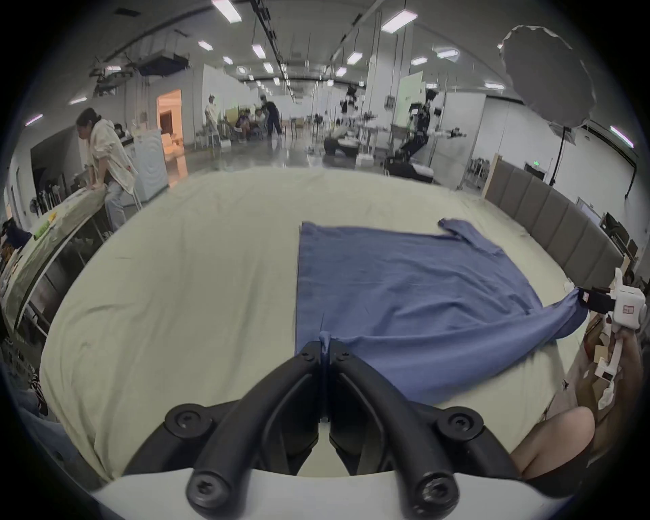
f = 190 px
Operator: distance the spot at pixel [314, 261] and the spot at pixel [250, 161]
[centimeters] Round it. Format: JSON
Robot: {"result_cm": 338}
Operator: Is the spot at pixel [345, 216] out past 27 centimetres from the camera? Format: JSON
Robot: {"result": true}
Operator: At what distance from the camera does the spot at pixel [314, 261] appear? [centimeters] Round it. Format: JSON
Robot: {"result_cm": 36}
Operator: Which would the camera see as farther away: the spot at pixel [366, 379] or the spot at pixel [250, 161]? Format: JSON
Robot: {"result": "spot at pixel [250, 161]"}
